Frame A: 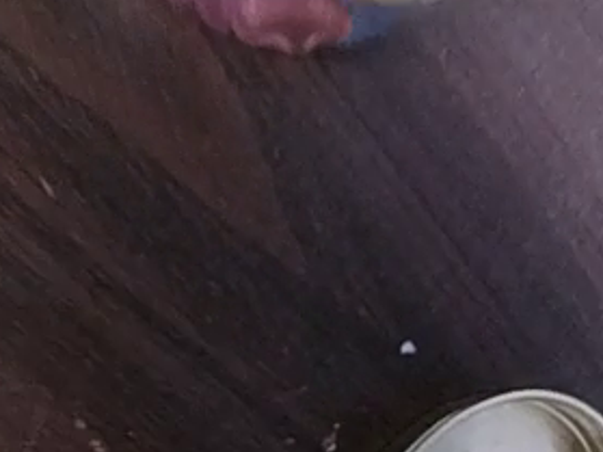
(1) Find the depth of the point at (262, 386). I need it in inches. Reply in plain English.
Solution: That's 5.3 in.
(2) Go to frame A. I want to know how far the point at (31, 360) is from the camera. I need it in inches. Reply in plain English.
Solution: 4.7 in.
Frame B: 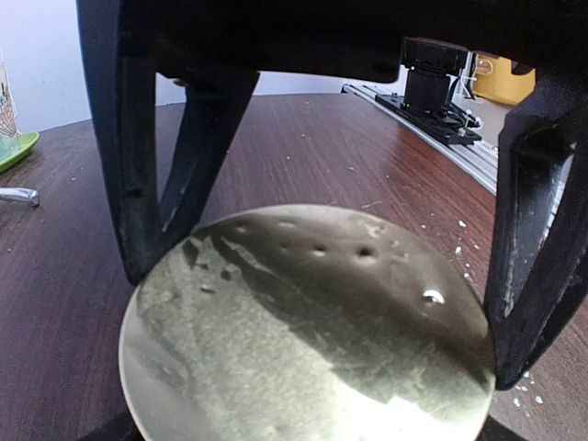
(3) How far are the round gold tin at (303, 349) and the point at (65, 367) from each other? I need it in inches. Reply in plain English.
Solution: Roughly 5.0 in.
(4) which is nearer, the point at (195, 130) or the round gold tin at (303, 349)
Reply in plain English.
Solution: It looks like the round gold tin at (303, 349) is nearer.
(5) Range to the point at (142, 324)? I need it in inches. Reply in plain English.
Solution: 2.2 in from the camera.
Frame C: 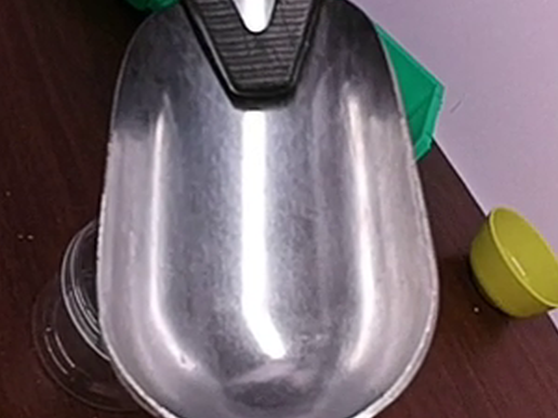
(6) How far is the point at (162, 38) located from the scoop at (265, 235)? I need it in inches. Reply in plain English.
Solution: It comes to 2.1 in.
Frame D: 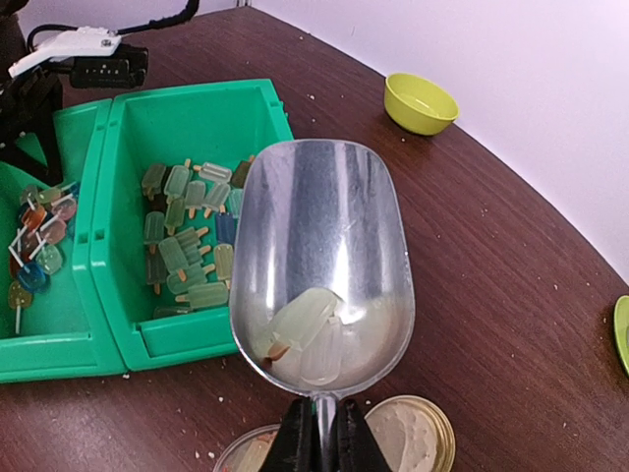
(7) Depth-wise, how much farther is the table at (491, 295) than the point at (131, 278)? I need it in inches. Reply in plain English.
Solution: That's about 5.9 in.
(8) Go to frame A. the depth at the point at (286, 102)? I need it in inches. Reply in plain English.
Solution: 5.6 in.
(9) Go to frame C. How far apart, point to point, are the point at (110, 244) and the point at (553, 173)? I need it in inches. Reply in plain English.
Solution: Somewhere around 24.4 in.
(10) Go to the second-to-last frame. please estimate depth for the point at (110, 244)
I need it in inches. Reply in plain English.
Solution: About 4.6 in.
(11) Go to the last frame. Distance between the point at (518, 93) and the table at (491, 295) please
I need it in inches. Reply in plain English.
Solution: About 12.5 in.
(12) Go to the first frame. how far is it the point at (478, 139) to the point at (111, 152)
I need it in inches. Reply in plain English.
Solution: I get 3.2 in.
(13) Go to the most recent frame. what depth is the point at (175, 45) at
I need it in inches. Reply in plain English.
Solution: Roughly 18.0 in from the viewpoint.
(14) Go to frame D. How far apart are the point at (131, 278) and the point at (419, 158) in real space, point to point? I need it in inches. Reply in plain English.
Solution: About 14.3 in.
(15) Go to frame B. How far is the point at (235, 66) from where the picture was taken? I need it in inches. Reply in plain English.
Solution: About 3.5 in.
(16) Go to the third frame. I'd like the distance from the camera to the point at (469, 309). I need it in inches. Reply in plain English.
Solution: 20.9 in, roughly.
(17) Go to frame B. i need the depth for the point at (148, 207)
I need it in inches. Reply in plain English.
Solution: Maybe 2.6 in.
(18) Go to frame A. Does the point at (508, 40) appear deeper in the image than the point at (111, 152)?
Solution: yes
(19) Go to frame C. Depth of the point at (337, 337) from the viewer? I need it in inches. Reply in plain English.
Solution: About 4.8 in.
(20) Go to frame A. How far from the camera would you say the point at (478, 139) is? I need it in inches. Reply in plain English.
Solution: Somewhere near 6.4 in.
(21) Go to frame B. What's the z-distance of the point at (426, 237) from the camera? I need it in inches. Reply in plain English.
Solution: Close to 7.4 in.
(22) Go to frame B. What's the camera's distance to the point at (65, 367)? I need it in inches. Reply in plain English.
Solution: 4.1 in.
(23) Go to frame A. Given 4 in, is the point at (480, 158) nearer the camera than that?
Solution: no
